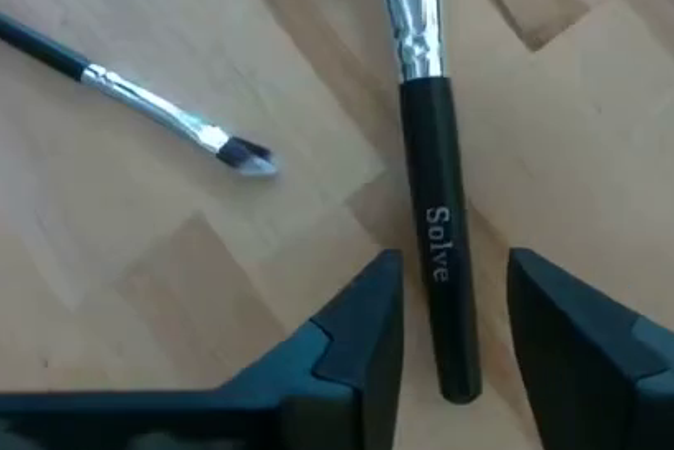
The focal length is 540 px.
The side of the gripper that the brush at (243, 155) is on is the left.
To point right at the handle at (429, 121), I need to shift 1 cm left and 3 cm up.
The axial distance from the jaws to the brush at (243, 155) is 2 cm.
